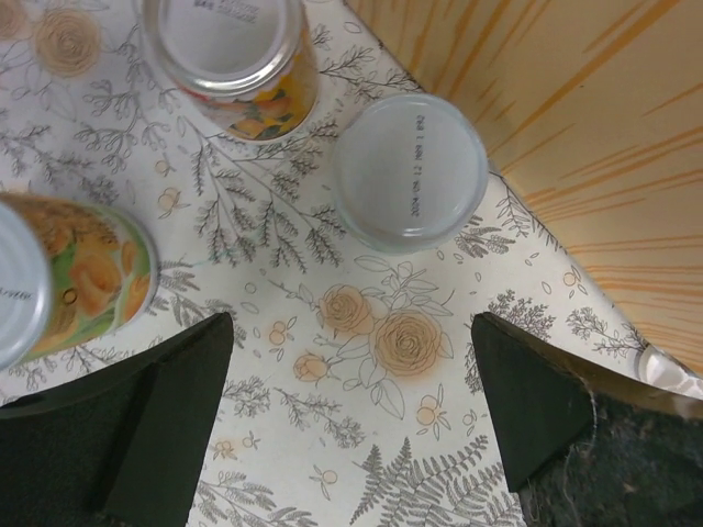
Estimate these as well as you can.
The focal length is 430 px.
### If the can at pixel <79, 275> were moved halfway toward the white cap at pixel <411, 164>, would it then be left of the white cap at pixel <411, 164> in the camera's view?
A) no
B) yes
B

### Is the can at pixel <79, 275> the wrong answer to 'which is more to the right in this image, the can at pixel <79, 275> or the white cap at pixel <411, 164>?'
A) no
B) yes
B

